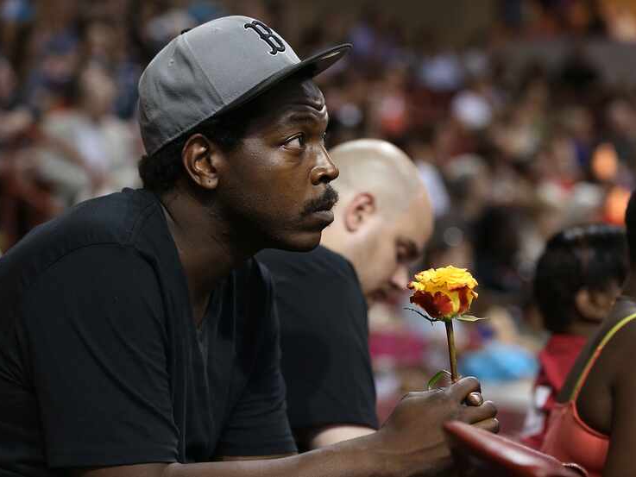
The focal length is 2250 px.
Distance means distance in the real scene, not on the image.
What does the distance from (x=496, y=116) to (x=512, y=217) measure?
23.8ft

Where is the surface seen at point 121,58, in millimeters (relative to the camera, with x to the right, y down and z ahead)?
(-1529, -1401, 17511)

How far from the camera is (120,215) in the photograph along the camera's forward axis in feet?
13.0

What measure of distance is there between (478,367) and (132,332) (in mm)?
7609

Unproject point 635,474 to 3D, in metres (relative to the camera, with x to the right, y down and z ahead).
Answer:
(0.62, 0.46, 4.38)

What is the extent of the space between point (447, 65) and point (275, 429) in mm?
22772

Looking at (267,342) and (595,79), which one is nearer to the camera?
(267,342)

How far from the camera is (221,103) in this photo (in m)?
3.98

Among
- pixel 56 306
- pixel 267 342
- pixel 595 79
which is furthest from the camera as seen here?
pixel 595 79

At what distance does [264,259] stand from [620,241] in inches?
46.3

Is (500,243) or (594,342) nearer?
(594,342)

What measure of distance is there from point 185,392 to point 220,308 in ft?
1.43

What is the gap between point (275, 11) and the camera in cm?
2436

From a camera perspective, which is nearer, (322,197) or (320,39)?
(322,197)

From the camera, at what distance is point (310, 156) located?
4.12 metres

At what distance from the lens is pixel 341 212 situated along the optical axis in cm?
631

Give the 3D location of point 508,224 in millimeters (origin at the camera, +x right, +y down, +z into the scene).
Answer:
(1557, -113, 18411)

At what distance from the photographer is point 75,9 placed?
18.8 metres

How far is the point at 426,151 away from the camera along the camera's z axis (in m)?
20.5

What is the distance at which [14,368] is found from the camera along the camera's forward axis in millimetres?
3829

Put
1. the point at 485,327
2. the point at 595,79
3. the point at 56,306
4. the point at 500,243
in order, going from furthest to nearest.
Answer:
the point at 595,79, the point at 500,243, the point at 485,327, the point at 56,306

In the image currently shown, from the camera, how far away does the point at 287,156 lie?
160 inches

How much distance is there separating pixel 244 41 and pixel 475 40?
25396 millimetres
